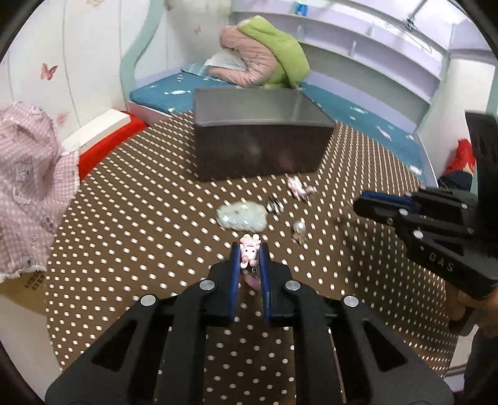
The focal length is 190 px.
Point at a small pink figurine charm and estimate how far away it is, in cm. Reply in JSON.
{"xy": [303, 194], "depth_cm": 19.3}
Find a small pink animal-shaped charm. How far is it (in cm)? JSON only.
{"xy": [249, 245], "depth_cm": 12.8}
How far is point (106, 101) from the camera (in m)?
0.90
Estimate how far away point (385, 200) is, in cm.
13.9
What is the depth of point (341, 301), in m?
0.07
